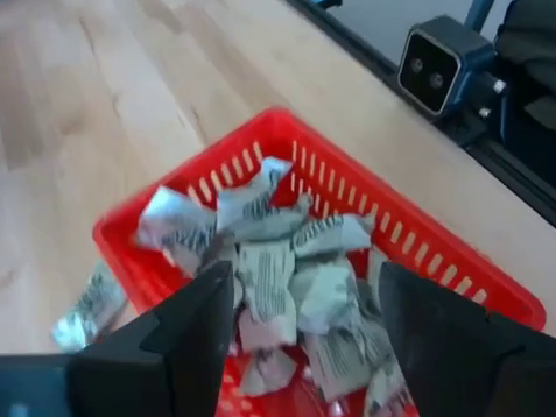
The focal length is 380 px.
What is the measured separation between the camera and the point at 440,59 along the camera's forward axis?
0.734 ft

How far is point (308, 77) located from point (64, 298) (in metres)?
0.228

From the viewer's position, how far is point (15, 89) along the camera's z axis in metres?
0.328

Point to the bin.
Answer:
(445, 278)

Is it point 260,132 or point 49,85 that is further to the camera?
point 49,85

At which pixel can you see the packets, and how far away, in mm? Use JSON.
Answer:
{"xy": [294, 267], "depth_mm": 186}

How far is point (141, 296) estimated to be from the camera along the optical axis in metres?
0.150

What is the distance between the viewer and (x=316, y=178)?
7.89 inches

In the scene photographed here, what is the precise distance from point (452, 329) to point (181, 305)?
52 mm

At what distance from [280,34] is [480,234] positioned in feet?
0.773

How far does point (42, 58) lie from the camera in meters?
0.350

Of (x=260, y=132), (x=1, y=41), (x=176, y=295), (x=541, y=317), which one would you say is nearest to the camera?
(x=176, y=295)

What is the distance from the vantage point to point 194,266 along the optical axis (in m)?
0.191

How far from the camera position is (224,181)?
0.657 feet

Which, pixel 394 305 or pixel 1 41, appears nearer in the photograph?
pixel 394 305

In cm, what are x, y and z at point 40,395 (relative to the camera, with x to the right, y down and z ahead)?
(-2.3, 1.8, 3.5)

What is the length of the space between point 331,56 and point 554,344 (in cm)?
28.7

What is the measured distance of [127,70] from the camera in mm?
327

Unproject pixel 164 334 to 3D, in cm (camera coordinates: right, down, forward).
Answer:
(-1.9, 2.2, 6.4)
